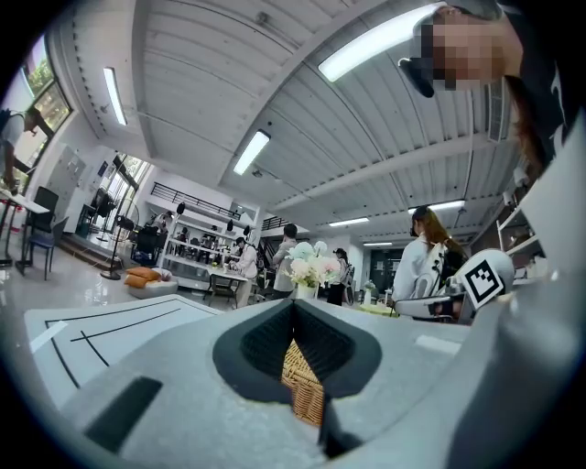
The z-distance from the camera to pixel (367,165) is seven feet.
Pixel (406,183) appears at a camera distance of seven feet.
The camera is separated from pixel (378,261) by sixteen feet.
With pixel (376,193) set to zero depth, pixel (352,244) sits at seven feet.
